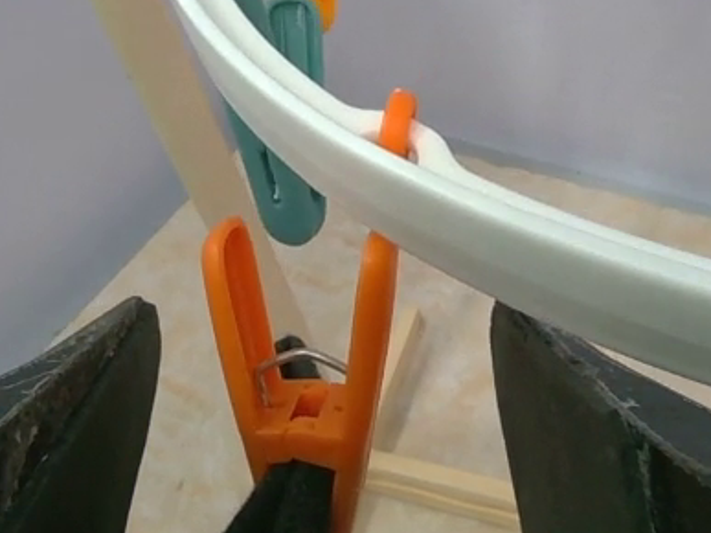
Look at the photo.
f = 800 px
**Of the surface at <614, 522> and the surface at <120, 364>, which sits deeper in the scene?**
The surface at <120, 364>, by depth.

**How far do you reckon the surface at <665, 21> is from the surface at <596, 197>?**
I'd say 166 millimetres.

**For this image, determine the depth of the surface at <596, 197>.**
Roughly 681 millimetres from the viewpoint.

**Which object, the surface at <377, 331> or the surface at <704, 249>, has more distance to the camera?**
My answer is the surface at <704, 249>.

